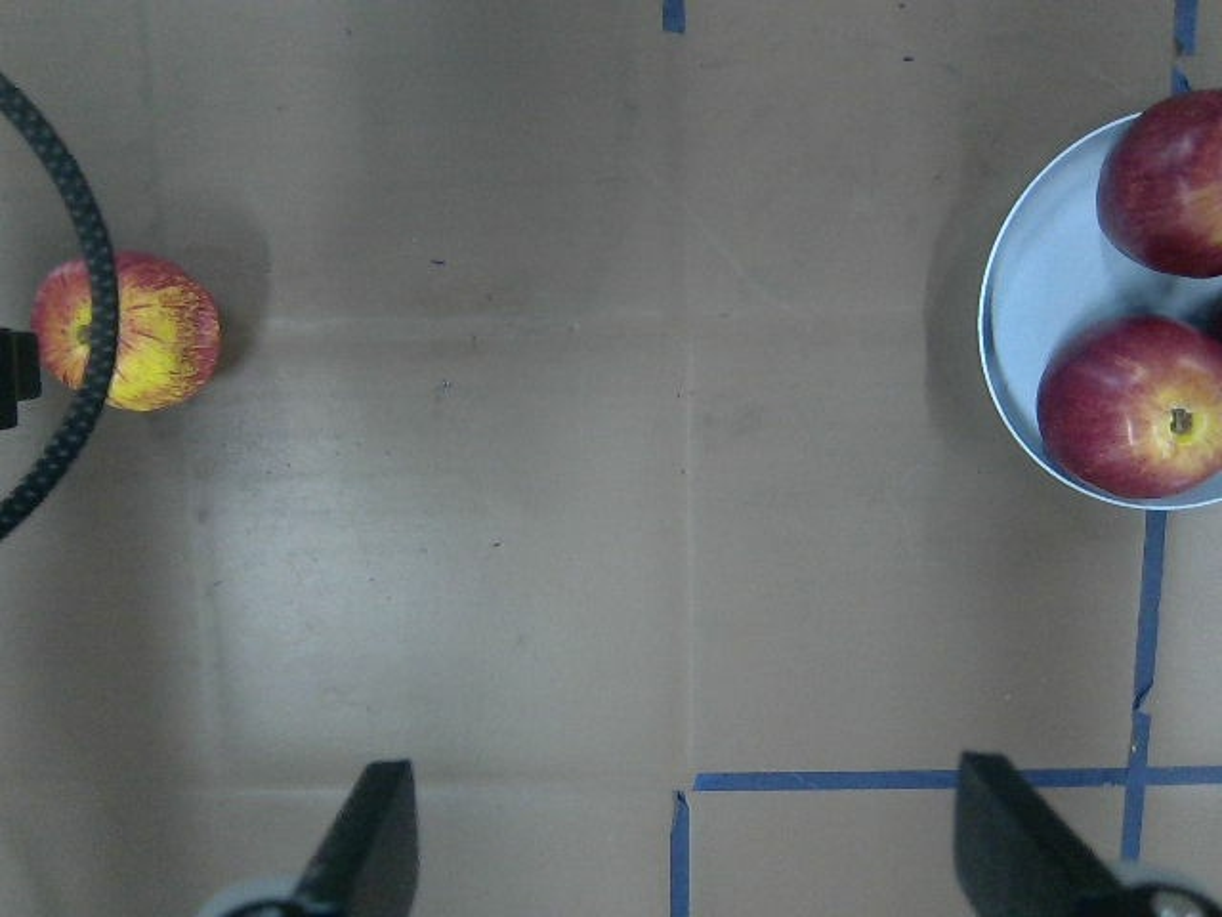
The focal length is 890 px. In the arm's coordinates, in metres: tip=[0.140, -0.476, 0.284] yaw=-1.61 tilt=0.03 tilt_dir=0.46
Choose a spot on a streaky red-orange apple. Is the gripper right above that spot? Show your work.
Streaky red-orange apple: pixel (167, 314)
Spot straight below the gripper: (653, 533)
Offset right in the picture ~ -0.206 m
Offset up in the picture ~ 0.109 m
Picture right, in the arm's axes = (cos(yaw), sin(yaw)) = (cos(-1.61), sin(-1.61)) = (-0.039, -0.999)
Picture up, in the arm's axes = (-sin(yaw), cos(yaw)) = (0.999, -0.039)
Move = offset right * picture right + offset up * picture up = -0.206 * (-0.039, -0.999) + 0.109 * (0.999, -0.039) = (0.117, 0.202) m
Goal = tip + move = (0.140, -0.476) + (0.117, 0.202) = (0.257, -0.274) m
Distance to move = sqrt(0.117**2 + 0.202**2) = 0.233 m
Lined up (within 0.02 m)? 0.233 >= 0.02, so no
